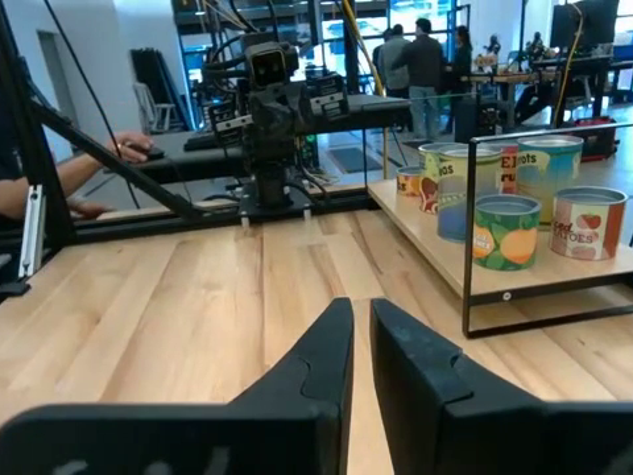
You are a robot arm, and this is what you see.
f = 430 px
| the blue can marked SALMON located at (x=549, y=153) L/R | Right. |
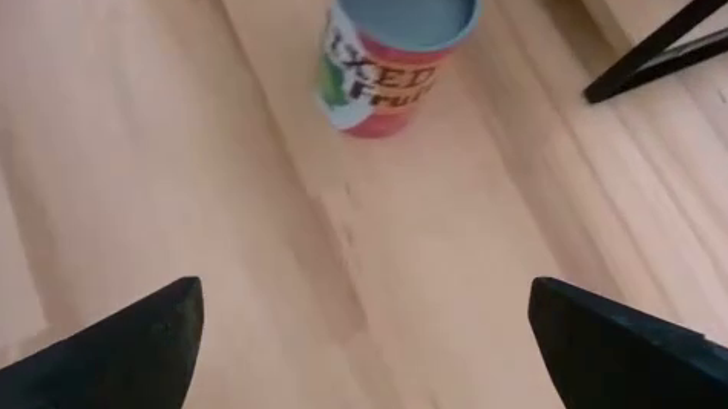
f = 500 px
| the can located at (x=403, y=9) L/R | Right. |
